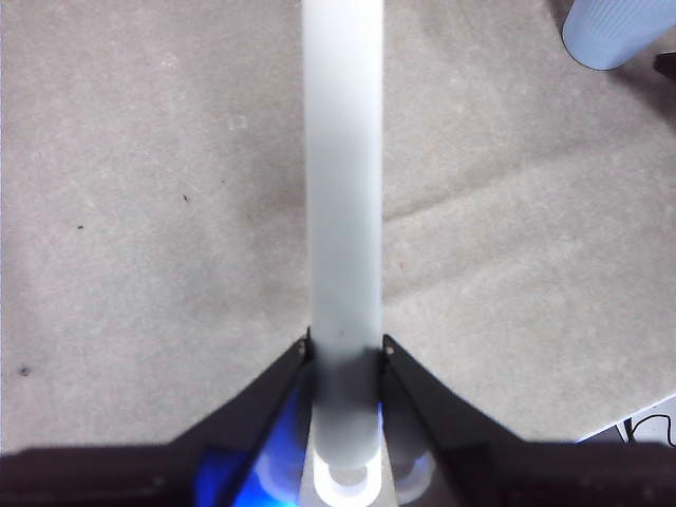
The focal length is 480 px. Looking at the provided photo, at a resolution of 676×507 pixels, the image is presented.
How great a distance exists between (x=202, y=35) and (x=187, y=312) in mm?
213

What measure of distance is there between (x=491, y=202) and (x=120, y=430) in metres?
0.288

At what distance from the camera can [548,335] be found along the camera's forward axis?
322 millimetres

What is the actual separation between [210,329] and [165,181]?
11.1 centimetres

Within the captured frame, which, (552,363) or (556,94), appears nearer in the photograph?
(552,363)

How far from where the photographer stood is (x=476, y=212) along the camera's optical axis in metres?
0.341

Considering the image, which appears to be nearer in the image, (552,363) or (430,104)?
(552,363)

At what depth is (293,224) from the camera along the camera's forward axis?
33.5cm

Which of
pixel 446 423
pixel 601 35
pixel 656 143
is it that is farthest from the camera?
pixel 656 143

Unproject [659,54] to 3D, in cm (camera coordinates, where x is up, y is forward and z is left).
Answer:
(15.4, 37.0, -24.2)

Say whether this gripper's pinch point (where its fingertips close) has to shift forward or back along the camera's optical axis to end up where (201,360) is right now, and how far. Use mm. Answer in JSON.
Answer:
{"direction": "forward", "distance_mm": 179}

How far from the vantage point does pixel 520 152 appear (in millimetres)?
353

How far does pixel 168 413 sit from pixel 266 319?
84 millimetres

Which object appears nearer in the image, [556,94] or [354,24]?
[354,24]

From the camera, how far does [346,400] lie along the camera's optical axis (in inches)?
4.60

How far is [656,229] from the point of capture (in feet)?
1.119

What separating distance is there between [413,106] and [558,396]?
22.6 cm

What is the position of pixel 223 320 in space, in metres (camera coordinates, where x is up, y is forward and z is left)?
(-0.044, 0.318, 0.081)

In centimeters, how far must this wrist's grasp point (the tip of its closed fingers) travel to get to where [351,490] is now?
3.5

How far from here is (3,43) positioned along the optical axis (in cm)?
36.4

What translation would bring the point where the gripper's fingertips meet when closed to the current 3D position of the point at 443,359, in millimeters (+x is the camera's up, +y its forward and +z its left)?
(-43, 184, -64)

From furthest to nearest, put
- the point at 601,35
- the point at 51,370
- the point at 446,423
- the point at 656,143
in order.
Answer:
the point at 656,143 → the point at 601,35 → the point at 51,370 → the point at 446,423

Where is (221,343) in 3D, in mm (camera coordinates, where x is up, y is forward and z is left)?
(-59, 315, 82)

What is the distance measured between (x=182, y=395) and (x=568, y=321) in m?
0.259

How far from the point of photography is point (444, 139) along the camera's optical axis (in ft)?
1.160

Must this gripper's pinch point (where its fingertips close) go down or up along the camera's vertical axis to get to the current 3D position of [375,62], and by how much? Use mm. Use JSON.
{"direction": "up", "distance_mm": 68}

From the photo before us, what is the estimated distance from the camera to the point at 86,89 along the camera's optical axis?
14.03 inches
